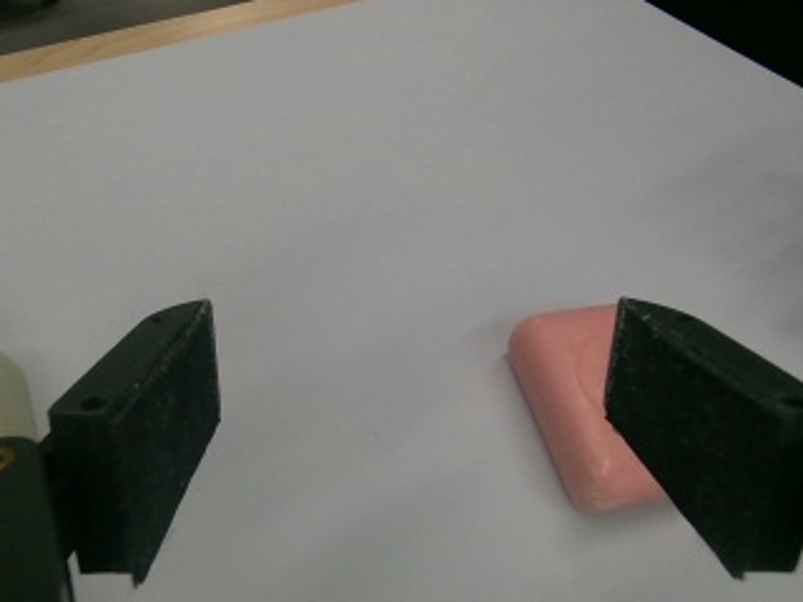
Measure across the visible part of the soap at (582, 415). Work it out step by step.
Real size ≈ 7.5 cm
Edges: (556, 312), (607, 509)
Size in pixels = sqrt((607 - 556)^2 + (509 - 312)^2) = 203 px
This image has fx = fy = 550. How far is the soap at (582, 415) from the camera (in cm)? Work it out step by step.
Depth = focal length * real size / size in pixels = 550 * 7.5 / 203 = 20.3 cm
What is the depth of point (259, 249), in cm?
26.8
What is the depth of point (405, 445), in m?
0.21
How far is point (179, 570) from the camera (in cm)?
18.2
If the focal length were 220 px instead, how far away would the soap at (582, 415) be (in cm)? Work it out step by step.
Depth = focal length * real size / size in pixels = 220 * 7.5 / 203 = 8.1 cm
